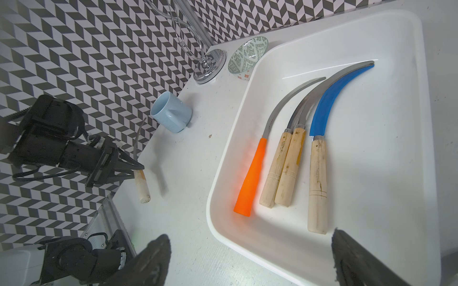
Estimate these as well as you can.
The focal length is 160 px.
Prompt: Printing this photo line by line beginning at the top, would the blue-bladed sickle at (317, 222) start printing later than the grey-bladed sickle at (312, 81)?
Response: yes

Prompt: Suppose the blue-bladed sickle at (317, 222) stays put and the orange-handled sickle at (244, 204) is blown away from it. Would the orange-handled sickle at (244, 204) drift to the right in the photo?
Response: no

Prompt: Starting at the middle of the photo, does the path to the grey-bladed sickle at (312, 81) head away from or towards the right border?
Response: towards

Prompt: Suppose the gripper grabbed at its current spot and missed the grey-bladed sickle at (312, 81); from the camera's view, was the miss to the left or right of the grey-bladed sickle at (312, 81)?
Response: left

